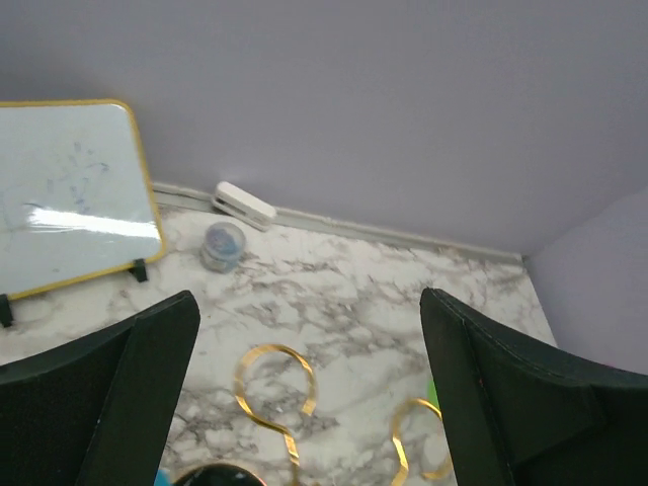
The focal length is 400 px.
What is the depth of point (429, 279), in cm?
78.4
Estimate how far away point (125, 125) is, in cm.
50.4
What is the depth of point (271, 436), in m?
0.51
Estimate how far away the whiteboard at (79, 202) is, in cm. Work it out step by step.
True size ≈ 21.3 cm
Opposite edges: (76, 102), (82, 279)
Apparent size = √((82 - 76)² + (279 - 102)²) = 177 px
Depth = focal length × true size / apparent size = 400 × 21.3 / 177 = 48.1 cm
